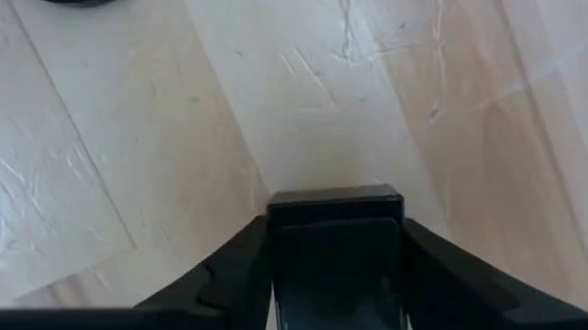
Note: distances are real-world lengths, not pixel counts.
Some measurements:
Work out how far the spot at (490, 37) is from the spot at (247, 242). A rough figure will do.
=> approx 8 centimetres
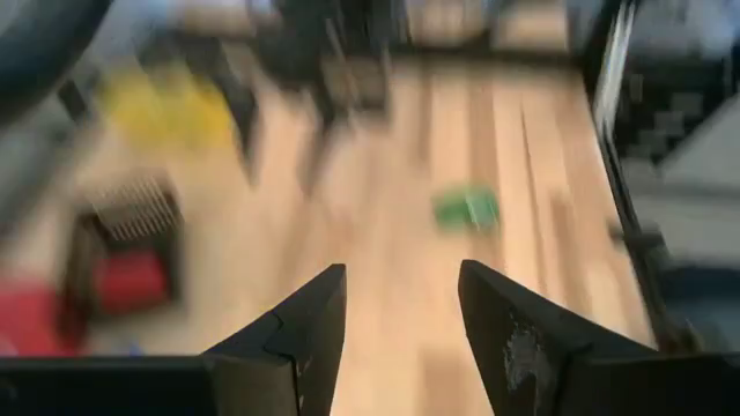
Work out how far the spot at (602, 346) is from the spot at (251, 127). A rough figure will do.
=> approx 32 centimetres
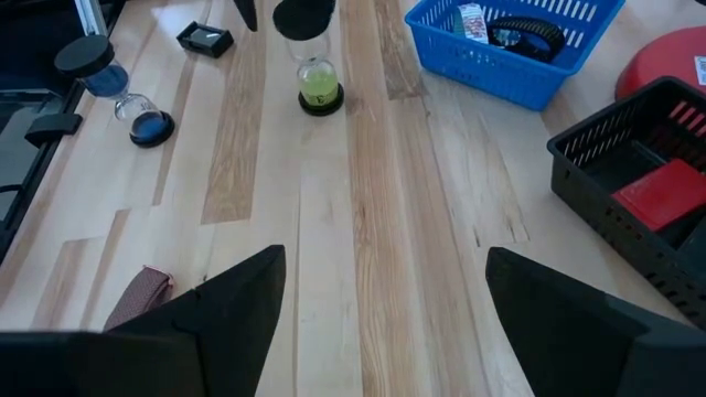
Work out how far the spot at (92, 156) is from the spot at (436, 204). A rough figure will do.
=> approx 36 centimetres
